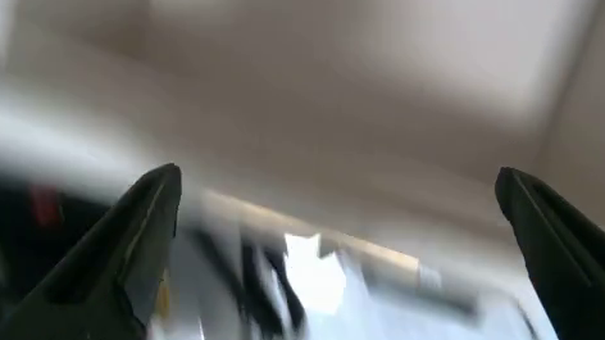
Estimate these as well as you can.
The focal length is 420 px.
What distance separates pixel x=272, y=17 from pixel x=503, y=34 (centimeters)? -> 18.2 cm
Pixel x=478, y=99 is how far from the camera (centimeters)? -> 33.0 cm
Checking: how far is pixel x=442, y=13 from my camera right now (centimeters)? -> 32.8 cm
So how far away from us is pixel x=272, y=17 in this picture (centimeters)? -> 32.9 cm
